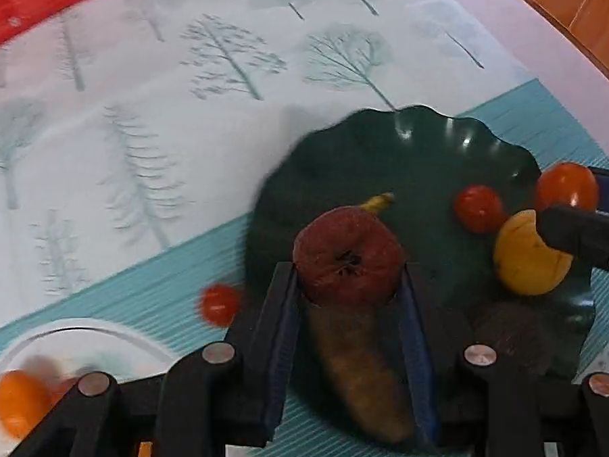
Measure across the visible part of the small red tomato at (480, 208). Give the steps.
Real size ≈ 3.2 cm
Edges: (461, 223), (499, 196)
Apparent size = √((499 - 461)² + (223 - 196)²) = 47 px
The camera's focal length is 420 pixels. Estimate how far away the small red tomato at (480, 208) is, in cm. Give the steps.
Distance from the camera = focal length · real size / apparent size = 420 · 3.2 / 47 = 28.6 cm
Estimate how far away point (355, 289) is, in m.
0.119
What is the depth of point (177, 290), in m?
0.244
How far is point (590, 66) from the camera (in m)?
0.427
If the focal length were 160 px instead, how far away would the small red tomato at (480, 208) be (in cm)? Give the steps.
Distance from the camera = focal length · real size / apparent size = 160 · 3.2 / 47 = 10.9 cm
